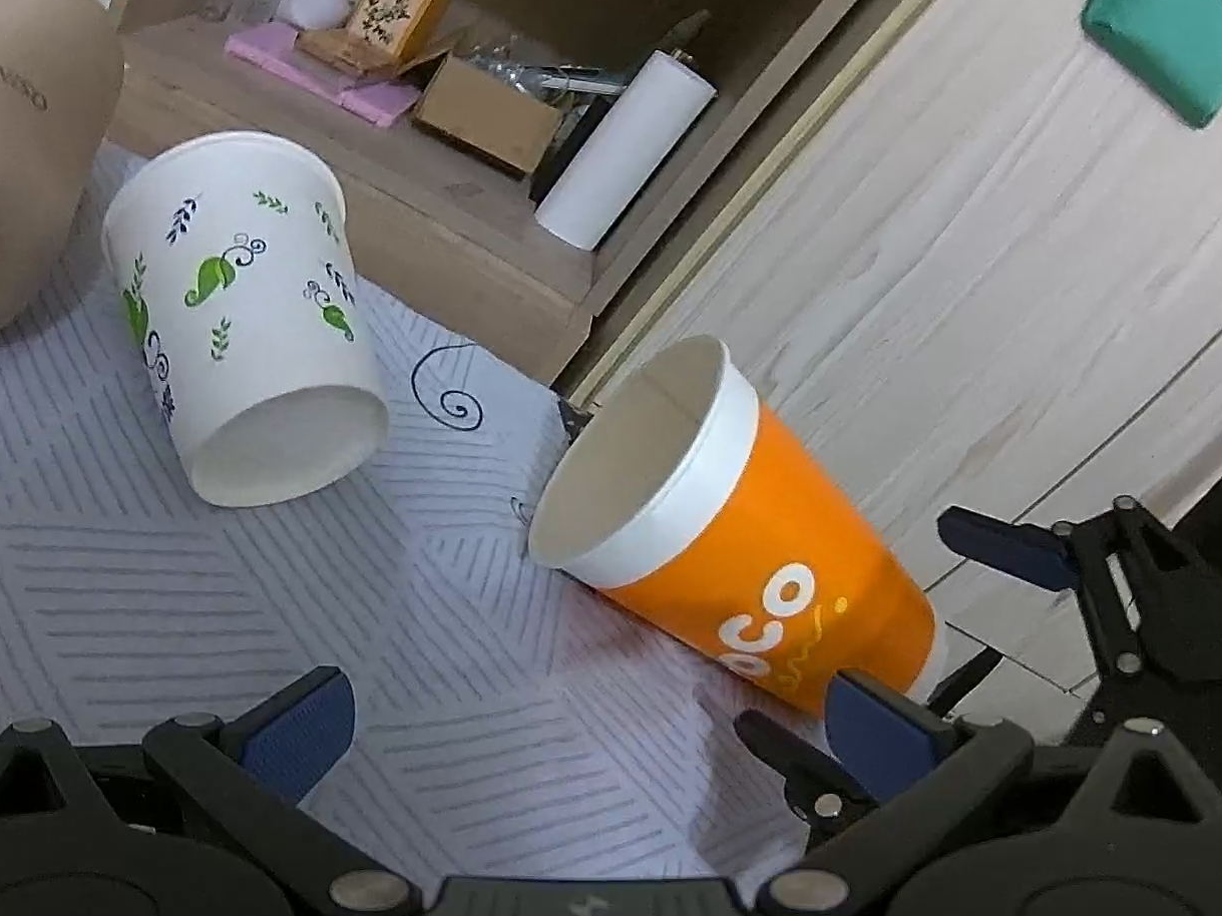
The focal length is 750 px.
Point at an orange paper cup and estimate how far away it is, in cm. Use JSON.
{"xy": [688, 507], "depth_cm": 18.1}
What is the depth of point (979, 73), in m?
0.37
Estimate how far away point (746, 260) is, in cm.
48.0
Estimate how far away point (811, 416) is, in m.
0.56
